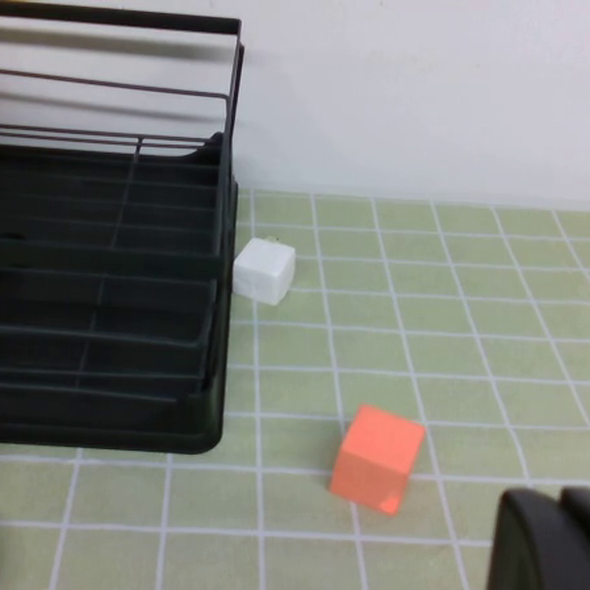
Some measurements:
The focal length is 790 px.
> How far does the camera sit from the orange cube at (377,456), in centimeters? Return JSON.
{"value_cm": 40.4}
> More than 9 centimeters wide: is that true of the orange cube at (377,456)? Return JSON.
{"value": false}
